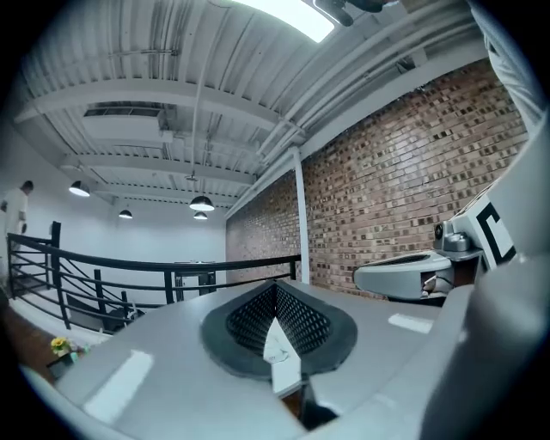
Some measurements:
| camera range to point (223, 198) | 4.9 m |
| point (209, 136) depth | 1.8 m |
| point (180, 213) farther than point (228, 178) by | 2.0 m |
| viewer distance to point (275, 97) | 1.4 m |
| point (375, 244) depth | 1.0 m |
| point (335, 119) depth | 1.4 m |
